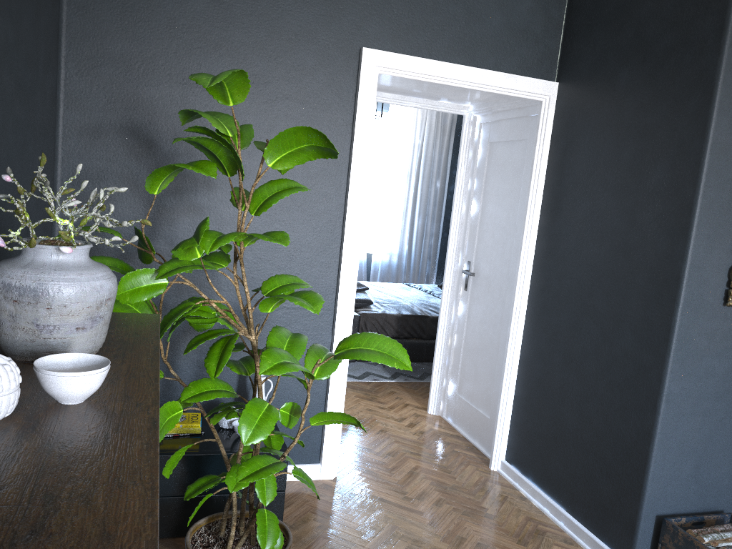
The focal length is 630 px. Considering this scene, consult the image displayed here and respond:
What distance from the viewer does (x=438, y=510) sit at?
3254 millimetres

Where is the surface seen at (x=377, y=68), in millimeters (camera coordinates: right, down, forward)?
(56, -1088, 3188)

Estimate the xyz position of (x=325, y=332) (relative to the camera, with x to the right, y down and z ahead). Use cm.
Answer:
(-21, 25, 336)

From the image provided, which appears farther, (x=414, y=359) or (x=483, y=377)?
(x=414, y=359)

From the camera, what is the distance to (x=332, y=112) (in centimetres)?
318

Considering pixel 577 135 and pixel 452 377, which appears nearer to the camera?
pixel 577 135

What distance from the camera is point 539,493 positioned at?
341 centimetres

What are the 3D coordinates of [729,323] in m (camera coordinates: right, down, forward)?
(1.55, 0.17, 2.71)

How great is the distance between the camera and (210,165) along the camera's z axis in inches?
75.4

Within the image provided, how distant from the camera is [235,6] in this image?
2.96 meters

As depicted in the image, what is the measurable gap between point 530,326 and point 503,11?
5.66 feet

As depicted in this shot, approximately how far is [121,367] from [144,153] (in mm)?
1917

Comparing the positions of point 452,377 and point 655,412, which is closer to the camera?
point 655,412

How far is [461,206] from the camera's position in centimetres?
448

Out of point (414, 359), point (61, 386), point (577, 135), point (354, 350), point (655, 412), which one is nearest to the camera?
point (61, 386)

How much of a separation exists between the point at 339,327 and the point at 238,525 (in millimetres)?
1216

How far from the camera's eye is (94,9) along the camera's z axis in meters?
2.79

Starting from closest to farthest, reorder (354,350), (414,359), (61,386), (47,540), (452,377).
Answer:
1. (47,540)
2. (61,386)
3. (354,350)
4. (452,377)
5. (414,359)

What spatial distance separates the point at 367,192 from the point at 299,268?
4903 mm

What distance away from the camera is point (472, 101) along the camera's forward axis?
163 inches

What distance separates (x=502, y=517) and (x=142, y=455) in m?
2.73

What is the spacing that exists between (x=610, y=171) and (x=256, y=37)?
5.94 ft

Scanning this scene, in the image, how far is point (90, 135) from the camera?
2866 mm
